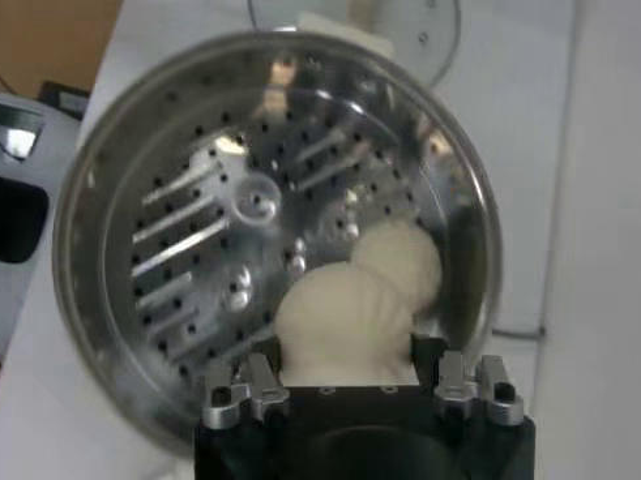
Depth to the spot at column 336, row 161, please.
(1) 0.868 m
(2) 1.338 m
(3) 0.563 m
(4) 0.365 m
(4)
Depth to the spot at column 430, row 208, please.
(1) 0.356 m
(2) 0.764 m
(1)
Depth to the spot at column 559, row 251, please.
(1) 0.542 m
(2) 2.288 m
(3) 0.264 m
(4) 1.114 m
(1)
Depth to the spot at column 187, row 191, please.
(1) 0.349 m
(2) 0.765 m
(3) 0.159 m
(1)
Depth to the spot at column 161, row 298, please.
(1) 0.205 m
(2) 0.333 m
(2)
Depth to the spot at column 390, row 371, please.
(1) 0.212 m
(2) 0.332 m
(1)
